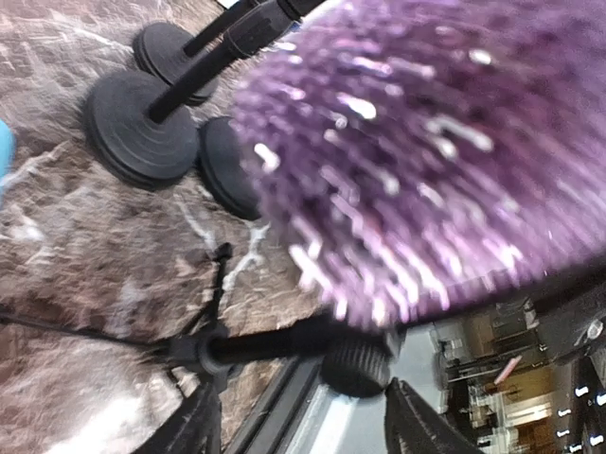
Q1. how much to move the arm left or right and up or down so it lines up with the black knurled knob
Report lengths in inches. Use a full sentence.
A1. Relative to where the gripper currently aims, the black knurled knob lies 0.6 in to the right and 0.5 in up.

